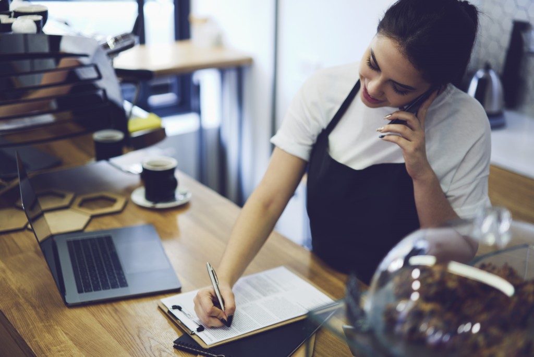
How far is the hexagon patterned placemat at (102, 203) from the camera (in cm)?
152.9
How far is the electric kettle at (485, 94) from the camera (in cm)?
204.5
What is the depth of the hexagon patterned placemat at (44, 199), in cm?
152.6
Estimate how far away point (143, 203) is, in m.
1.541
